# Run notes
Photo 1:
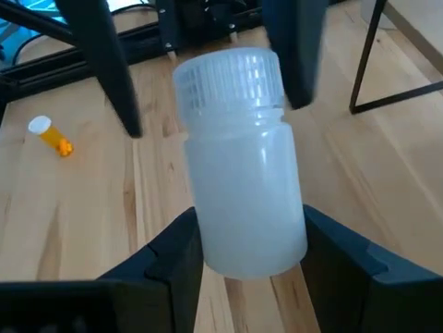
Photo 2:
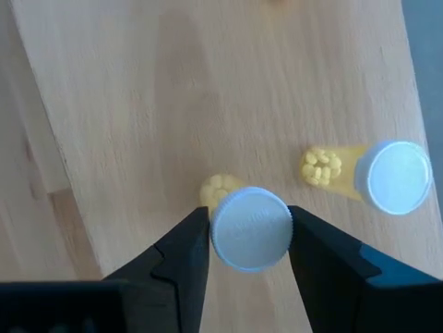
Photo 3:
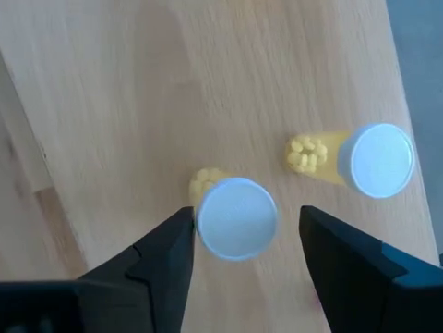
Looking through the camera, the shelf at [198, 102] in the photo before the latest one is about 6in away.
